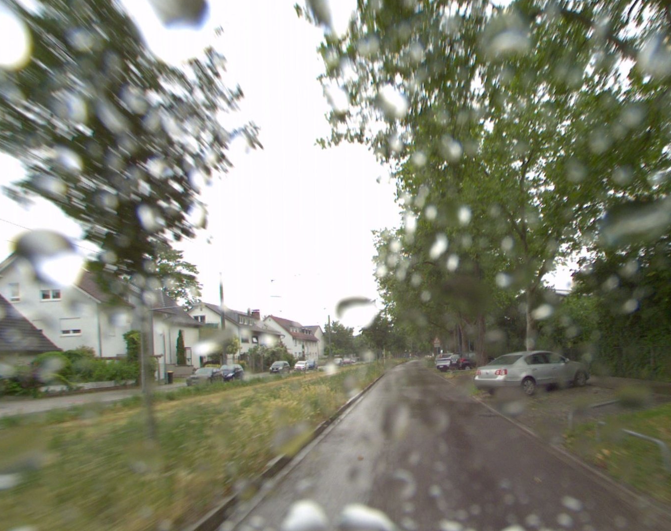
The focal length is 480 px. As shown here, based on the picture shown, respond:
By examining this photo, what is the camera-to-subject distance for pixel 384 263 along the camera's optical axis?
149 feet

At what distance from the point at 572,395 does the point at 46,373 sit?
2841cm

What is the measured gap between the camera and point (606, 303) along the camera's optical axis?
1951 cm

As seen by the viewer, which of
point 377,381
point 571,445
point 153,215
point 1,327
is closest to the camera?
point 153,215

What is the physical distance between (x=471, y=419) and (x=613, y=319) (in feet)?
41.7

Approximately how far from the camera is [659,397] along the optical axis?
1117cm

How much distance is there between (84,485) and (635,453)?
6411mm

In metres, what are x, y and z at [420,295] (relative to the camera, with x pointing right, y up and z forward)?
(8.52, -2.85, 46.65)

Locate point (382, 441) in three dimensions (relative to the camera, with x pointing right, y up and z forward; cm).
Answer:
(88, -312, 833)

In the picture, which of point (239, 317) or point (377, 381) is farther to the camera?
point (239, 317)

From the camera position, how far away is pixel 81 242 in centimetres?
542

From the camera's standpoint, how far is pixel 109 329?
143 ft

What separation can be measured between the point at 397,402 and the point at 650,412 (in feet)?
27.4

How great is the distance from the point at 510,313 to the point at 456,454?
3163cm

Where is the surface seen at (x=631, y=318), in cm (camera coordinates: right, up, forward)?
(1132, -187, 1699)

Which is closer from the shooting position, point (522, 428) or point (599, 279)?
point (522, 428)

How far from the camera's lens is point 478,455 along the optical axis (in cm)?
676

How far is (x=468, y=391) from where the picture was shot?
713 inches

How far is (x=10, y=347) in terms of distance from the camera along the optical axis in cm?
3285

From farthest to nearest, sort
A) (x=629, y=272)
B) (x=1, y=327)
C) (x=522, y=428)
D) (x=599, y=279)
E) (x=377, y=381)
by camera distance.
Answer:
(x=1, y=327) > (x=377, y=381) > (x=599, y=279) > (x=629, y=272) > (x=522, y=428)

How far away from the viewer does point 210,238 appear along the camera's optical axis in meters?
6.43

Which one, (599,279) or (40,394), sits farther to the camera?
(40,394)

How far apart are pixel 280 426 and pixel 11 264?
4362 centimetres
